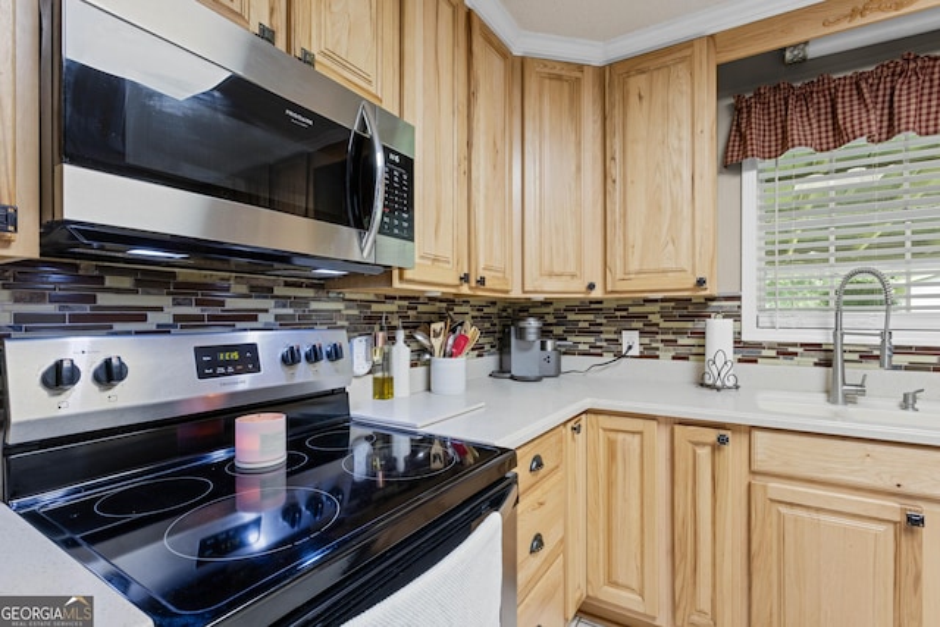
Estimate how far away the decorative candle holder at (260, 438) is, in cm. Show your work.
Edges: (260, 412), (260, 469)
Actual span ≈ 11.6 cm
Span in pixels = 469 − 412 = 57 px
Focal length ≈ 470 px
Depth = focal length × actual span ÷ span in pixels = 470 × 11.6 ÷ 57 = 95.6 cm
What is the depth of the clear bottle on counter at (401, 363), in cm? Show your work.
Edges: (399, 328), (400, 398)
Actual span ≈ 24.2 cm
Span in pixels = √((400 − 399)² + (398 − 328)²) = 70 px
Depth = focal length × actual span ÷ span in pixels = 470 × 24.2 ÷ 70 = 162.5 cm
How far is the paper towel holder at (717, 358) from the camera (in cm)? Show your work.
Edges: (716, 318), (720, 390)
Actual span ≈ 30.4 cm
Span in pixels = √((720 − 716)² + (390 − 318)²) = 72 px
Depth = focal length × actual span ÷ span in pixels = 470 × 30.4 ÷ 72 = 198.4 cm
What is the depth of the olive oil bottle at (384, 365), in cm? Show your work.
Edges: (380, 330), (383, 400)
Actual span ≈ 24.1 cm
Span in pixels = √((383 − 380)² + (400 − 330)²) = 70 px
Depth = focal length × actual span ÷ span in pixels = 470 × 24.1 ÷ 70 = 161.8 cm
